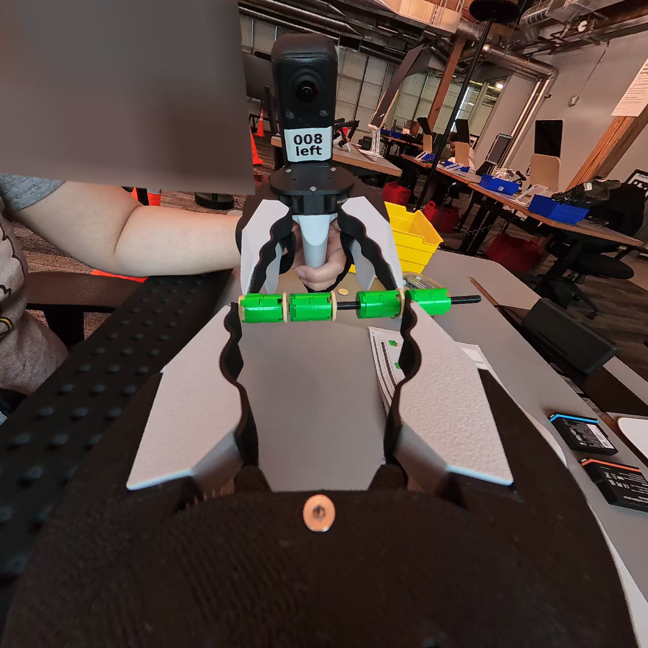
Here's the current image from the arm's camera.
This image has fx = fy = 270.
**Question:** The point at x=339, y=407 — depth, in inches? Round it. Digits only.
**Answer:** 11

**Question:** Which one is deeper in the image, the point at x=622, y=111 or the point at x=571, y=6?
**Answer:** point at x=571, y=6

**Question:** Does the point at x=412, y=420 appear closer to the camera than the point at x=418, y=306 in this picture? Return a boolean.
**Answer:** true

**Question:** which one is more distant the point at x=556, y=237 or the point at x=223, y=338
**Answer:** point at x=556, y=237

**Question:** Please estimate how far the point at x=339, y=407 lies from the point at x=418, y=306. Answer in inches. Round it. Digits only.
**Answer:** 7

